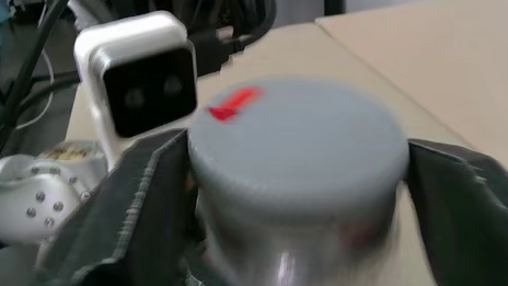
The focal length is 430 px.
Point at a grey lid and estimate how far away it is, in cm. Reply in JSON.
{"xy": [313, 151], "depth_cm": 8.8}
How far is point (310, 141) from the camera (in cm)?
9.1
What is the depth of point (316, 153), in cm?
8.7
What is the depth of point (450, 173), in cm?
7.9
